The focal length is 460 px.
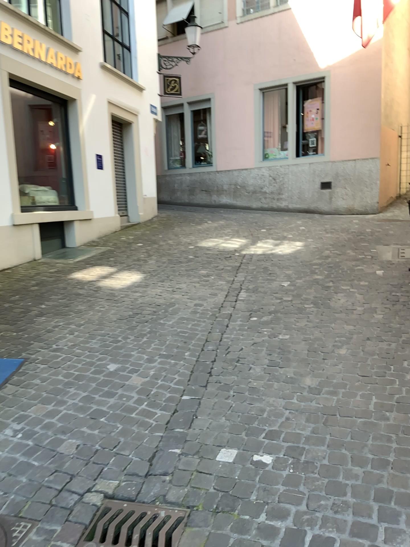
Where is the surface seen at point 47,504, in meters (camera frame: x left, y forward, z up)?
(0.69, 1.98, -1.01)

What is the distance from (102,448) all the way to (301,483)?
101 centimetres

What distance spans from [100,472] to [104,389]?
0.80 metres

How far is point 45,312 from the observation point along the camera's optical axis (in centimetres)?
436

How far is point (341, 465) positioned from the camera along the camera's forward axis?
6.76 feet

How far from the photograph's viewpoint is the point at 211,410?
8.73 feet

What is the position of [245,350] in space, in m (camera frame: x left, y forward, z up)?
(-0.30, 3.45, -0.59)

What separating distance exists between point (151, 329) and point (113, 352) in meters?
0.55

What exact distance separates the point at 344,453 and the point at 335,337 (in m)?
1.45

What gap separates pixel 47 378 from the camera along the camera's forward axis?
3.07m

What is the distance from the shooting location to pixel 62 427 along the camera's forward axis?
2.52 metres

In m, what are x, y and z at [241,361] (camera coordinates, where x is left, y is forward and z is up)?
(-0.25, 3.28, -0.64)

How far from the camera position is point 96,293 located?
16.4ft

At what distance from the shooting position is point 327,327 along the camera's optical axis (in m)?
3.75

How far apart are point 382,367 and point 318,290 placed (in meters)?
1.86

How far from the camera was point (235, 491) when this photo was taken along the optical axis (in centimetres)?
198

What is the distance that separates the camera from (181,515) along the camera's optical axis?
74.4 inches

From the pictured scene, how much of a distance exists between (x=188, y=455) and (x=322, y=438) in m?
0.68
